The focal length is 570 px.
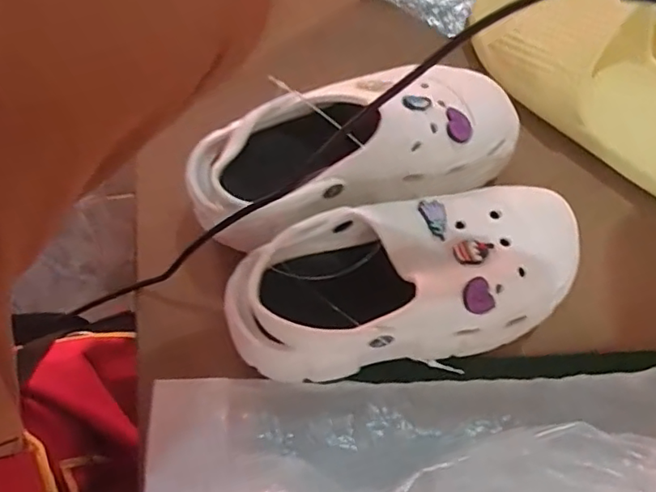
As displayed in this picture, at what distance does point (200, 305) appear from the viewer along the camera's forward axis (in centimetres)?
44.1

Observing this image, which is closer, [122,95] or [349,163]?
[122,95]

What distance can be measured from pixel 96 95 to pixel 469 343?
301 mm

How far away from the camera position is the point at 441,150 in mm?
397

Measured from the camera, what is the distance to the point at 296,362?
1.217 ft

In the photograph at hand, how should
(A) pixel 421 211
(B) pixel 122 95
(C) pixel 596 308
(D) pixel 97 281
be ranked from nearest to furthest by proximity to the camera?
(B) pixel 122 95 → (A) pixel 421 211 → (C) pixel 596 308 → (D) pixel 97 281

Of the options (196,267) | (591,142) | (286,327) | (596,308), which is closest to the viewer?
(286,327)

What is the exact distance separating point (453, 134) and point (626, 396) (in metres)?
0.222

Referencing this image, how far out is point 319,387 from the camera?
1.311ft

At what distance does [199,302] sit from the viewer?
0.441 m

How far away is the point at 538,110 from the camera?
501 mm

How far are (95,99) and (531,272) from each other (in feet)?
0.971

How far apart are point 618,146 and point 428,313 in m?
0.259

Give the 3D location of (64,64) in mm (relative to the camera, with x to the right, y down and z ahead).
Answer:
(-72, -49, 155)

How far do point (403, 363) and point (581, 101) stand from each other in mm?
268

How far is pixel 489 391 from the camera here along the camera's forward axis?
1.314 ft

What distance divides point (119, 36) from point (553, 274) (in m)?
0.311

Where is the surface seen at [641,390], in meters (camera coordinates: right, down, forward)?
(0.222, 0.103, 0.405)

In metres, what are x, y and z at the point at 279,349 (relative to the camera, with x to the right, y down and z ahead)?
(-0.031, 0.065, 0.359)

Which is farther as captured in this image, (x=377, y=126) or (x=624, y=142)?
(x=624, y=142)

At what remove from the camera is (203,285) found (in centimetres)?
44.1

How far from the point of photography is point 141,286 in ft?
1.428

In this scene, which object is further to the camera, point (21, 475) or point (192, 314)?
point (192, 314)
